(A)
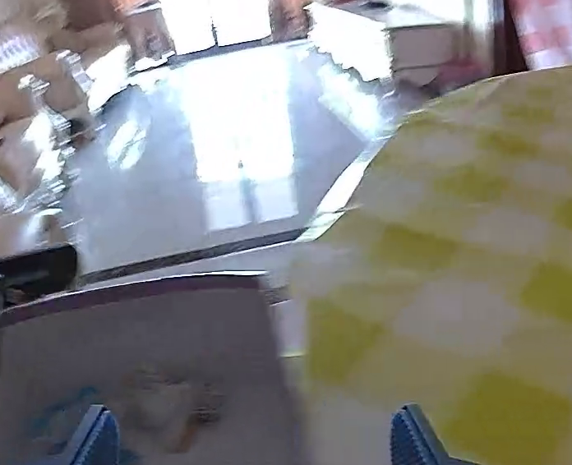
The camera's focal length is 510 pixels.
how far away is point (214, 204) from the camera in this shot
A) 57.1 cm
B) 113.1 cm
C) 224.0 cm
C
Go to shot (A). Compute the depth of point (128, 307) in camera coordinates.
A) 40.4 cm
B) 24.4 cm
A
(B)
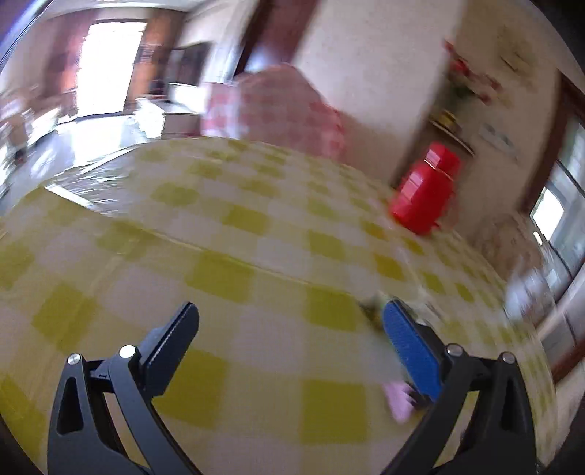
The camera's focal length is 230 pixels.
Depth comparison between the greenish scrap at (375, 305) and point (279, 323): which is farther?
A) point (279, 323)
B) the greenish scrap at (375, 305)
B
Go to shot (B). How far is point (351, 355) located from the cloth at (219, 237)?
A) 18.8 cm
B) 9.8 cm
A
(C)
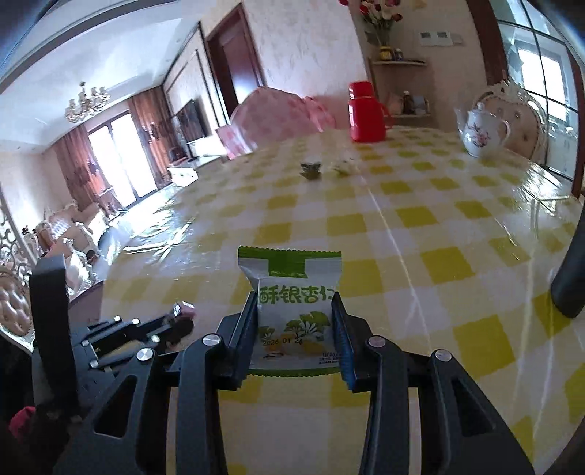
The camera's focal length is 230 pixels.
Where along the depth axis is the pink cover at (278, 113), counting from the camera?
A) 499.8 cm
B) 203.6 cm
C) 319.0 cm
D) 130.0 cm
D
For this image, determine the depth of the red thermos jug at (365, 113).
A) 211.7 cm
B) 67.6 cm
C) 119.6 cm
B
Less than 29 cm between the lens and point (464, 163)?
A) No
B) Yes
A
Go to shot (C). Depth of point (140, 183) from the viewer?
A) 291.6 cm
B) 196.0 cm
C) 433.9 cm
C
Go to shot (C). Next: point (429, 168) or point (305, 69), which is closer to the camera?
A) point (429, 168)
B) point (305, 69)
A
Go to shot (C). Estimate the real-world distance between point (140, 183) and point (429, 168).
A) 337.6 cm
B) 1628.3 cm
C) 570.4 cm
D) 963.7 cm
C
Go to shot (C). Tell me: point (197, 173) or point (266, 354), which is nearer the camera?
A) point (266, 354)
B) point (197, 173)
A
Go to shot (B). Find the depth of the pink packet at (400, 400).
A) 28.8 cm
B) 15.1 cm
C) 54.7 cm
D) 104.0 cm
B
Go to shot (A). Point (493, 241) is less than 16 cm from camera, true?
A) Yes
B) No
B
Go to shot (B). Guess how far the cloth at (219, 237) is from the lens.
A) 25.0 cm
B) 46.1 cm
A
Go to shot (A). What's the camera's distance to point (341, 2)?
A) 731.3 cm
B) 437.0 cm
B
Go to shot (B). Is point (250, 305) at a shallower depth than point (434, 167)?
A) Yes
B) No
A
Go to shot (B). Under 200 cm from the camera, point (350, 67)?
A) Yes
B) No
A
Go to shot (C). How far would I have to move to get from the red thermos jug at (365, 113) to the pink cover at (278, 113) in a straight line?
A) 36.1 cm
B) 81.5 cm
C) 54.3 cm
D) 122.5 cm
B
